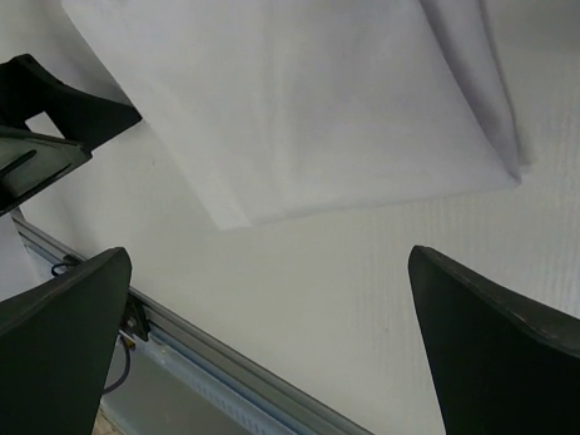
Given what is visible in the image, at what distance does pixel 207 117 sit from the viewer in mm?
315

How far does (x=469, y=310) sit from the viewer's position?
10.9cm

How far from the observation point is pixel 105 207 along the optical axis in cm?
54.7

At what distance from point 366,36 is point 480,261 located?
12.7 centimetres

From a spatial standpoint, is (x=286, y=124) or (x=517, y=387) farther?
(x=286, y=124)

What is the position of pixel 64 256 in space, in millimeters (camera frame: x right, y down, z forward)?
(-346, 59, 737)

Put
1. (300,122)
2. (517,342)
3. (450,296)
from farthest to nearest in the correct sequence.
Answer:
1. (300,122)
2. (450,296)
3. (517,342)

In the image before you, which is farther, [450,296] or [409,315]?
[409,315]

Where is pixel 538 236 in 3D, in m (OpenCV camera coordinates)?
(0.114, 0.008, 0.229)

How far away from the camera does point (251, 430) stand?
1.843 feet

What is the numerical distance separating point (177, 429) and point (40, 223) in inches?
15.35

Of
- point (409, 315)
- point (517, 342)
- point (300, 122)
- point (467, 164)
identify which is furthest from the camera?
point (409, 315)

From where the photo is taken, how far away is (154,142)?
1.344 feet

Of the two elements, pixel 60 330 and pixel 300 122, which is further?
pixel 300 122

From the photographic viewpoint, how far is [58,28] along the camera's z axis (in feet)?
1.41

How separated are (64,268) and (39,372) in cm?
71.6

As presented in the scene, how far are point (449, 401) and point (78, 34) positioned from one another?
0.42 metres

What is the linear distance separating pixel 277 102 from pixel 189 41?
0.06m

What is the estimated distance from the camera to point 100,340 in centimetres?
12.6

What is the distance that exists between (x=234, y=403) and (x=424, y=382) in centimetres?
28.3

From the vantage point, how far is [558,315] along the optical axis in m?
0.09

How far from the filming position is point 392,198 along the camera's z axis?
27.1 centimetres

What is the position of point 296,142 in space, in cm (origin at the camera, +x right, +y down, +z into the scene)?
(0.3, -4.3, 28.0)
